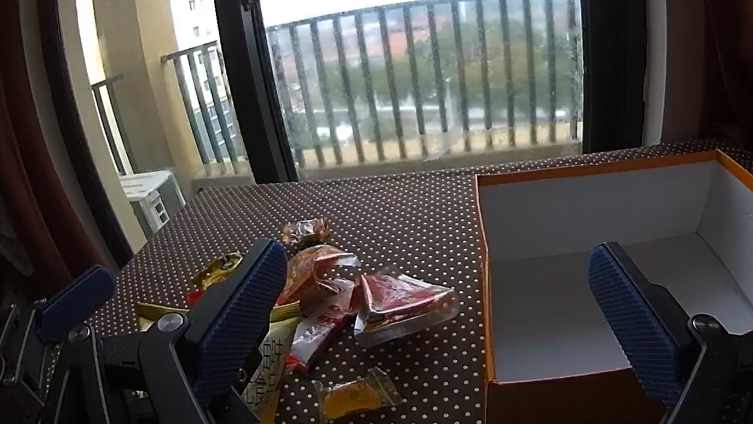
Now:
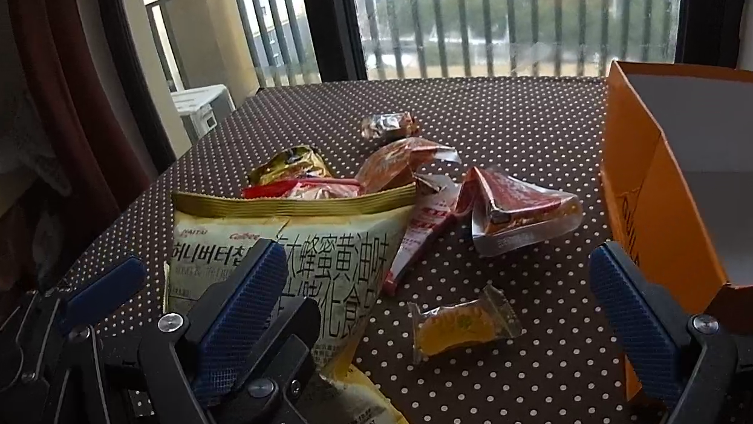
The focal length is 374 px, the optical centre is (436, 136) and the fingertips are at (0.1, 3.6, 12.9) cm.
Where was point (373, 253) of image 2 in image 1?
[271, 351]
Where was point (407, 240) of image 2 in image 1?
[315, 333]
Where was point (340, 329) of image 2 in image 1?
[254, 399]
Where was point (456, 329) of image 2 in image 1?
[349, 400]
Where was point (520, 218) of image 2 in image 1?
[394, 316]
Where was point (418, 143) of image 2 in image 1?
[323, 252]
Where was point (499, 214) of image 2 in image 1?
[374, 315]
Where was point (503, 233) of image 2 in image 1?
[378, 329]
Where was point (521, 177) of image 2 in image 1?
[412, 273]
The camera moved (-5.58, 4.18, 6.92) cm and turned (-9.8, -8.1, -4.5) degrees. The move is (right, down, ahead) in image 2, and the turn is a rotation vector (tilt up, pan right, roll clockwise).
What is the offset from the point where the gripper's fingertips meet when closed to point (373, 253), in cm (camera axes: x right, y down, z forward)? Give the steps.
In image 1: (271, 351)
Lens distortion: too large to triangulate
Estimated depth ≈ 16.2 cm
Right of the camera ≈ -2.9 cm
Down from the camera ≈ 5.3 cm
Offset = (right, down, depth) - fingertips = (-2.9, 5.3, 16.2) - (0.1, 3.6, 12.9) = (-3.0, 1.7, 3.3) cm
Would closing now pinch that exact spot? no
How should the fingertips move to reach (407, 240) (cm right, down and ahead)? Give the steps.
In image 1: (315, 333)
Lens distortion: too large to triangulate
Estimated depth ≈ 26.0 cm
Right of the camera ≈ -2.1 cm
Down from the camera ≈ 7.4 cm
Offset = (right, down, depth) - fingertips = (-2.1, 7.4, 26.0) - (0.1, 3.6, 12.9) = (-2.2, 3.8, 13.1) cm
Would closing now pinch that exact spot? no
